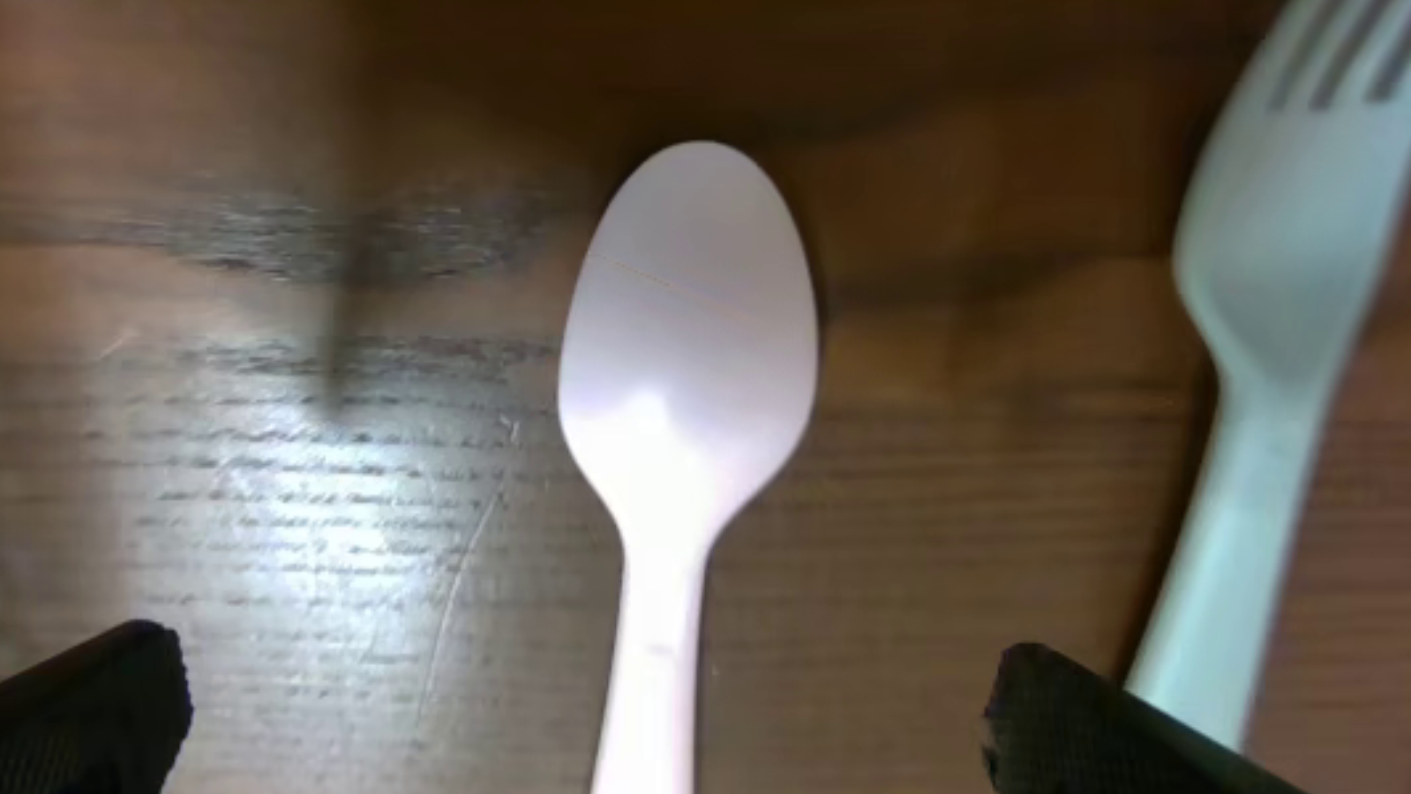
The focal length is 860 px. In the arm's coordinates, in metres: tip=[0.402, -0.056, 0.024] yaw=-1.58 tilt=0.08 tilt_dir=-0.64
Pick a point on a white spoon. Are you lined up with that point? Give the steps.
White spoon: at (681, 390)
Going straight down, the gripper lands at: (568, 534)
Error right in the image: about 0.016 m
Error up in the image: about 0.023 m
Image right, in the arm's axes = (cos(yaw), sin(yaw)) = (cos(-1.58), sin(-1.58)) = (-0.009, -1.000)
Image up, in the arm's axes = (-sin(yaw), cos(yaw)) = (1.000, -0.009)
Move = error right * image right + error up * image up = 0.016 * (-0.009, -1.000) + 0.023 * (1.000, -0.009) = (0.023, -0.016) m
Goal = tip + move = (0.402, -0.056) + (0.023, -0.016) = (0.425, -0.072) m
Length of the move = sqrt(0.023^2 + (-0.016)^2) = 0.028 m
Lined up (within 0.02 m)? 0.028 >= 0.02, so no
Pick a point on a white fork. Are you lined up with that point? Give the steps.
White fork: at (1277, 310)
Going straight down, the gripper lands at: (568, 534)
Error right in the image: about 0.097 m
Error up in the image: about 0.036 m
Image right, in the arm's axes = (cos(yaw), sin(yaw)) = (cos(-1.58), sin(-1.58)) = (-0.009, -1.000)
Image up, in the arm's axes = (-sin(yaw), cos(yaw)) = (1.000, -0.009)
Move = error right * image right + error up * image up = 0.097 * (-0.009, -1.000) + 0.036 * (1.000, -0.009) = (0.035, -0.097) m
Goal = tip + move = (0.402, -0.056) + (0.035, -0.097) = (0.437, -0.153) m
Length of the move = sqrt(0.035^2 + (-0.097)^2) = 0.103 m
Lined up (within 0.02 m)? 0.103 >= 0.02, so no
